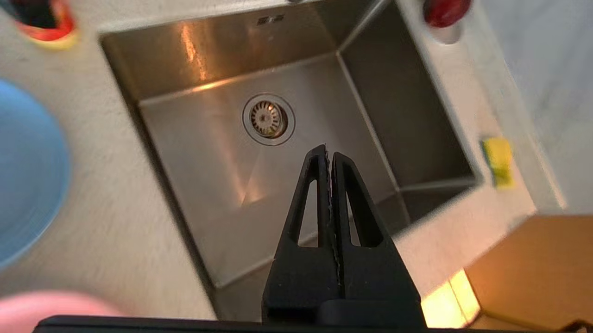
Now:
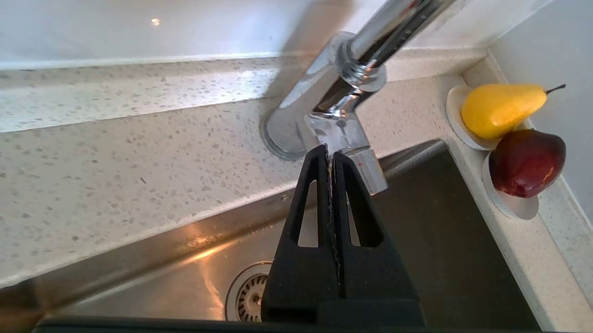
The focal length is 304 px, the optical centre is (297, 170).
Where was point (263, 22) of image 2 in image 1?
out of view
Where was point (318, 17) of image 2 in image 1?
out of view
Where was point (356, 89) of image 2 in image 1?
out of view
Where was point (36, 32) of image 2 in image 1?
out of view
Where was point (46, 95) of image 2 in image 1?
out of view
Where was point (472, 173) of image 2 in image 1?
[410, 11]
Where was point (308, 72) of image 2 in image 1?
out of view
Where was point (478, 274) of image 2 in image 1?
[414, 91]
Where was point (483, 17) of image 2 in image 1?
out of view
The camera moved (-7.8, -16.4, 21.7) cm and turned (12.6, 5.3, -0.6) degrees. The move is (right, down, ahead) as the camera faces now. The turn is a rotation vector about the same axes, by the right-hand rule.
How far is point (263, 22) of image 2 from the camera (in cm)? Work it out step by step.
Match in image 1: out of view, so can't triangulate
Depth ≈ 21.6 cm
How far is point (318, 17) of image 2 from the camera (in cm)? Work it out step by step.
Match in image 1: out of view, so can't triangulate
Depth ≈ 23.3 cm
